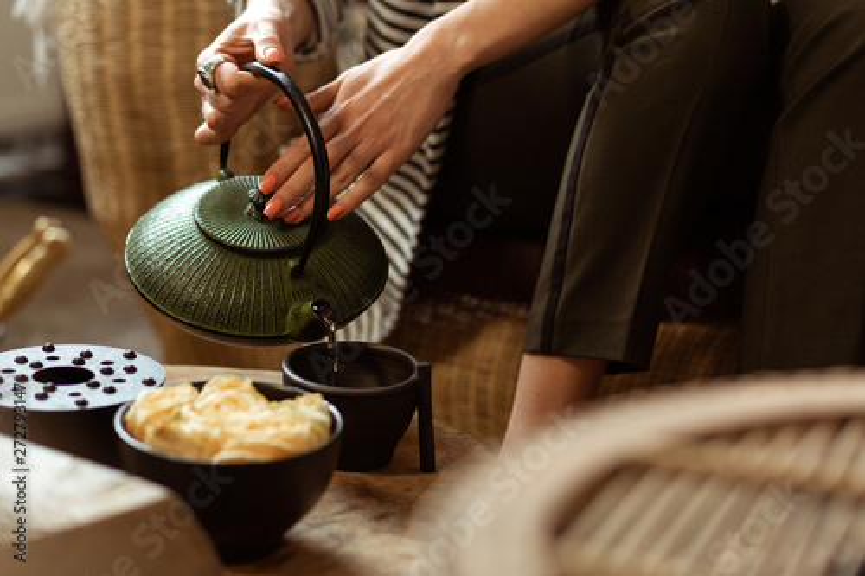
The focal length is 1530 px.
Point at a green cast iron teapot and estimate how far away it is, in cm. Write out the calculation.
Position in the image: (256, 256)
Opposite edges: (125, 256), (384, 256)
Apparent size = 384 - 125 = 259 px
Real size ~ 16.8 cm
Depth = focal length * real size / apparent size = 1530 * 16.8 / 259 = 99.2 cm
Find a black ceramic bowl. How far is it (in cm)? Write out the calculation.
Position in the image: (241, 486)
Opposite edges: (123, 466), (322, 493)
Apparent size = sqrt((322 - 123)**2 + (493 - 466)**2) = 201 px
Real size ~ 10.6 cm
Depth = focal length * real size / apparent size = 1530 * 10.6 / 201 = 80.7 cm
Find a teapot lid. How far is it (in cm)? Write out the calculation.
Position in the image: (244, 218)
Opposite edges: (201, 196), (300, 248)
Apparent size = sqrt((300 - 201)**2 + (248 - 196)**2) = 112 px
Real size ~ 7.3 cm
Depth = focal length * real size / apparent size = 1530 * 7.3 / 112 = 99.7 cm
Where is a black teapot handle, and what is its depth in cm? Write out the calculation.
Position in the image: (313, 149)
Opposite edges: (274, 68), (305, 265)
Apparent size = sqrt((305 - 274)**2 + (265 - 68)**2) = 199 px
Real size ~ 12.6 cm
Depth = focal length * real size / apparent size = 1530 * 12.6 / 199 = 96.9 cm
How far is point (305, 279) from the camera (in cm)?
98.4
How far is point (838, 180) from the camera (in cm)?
109.3
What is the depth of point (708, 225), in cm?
124.4
